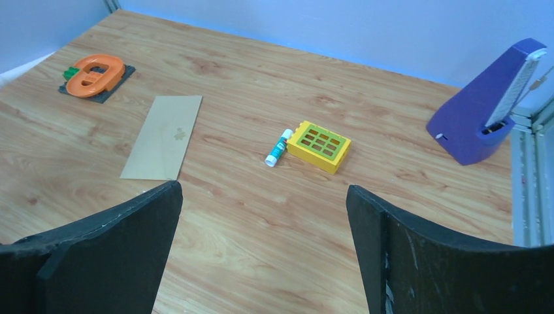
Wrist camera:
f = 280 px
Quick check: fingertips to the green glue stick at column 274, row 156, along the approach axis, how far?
240 mm
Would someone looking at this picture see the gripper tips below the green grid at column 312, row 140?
Yes
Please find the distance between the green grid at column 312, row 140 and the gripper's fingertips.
367 mm
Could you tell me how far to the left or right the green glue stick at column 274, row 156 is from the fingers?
Right: 5 mm
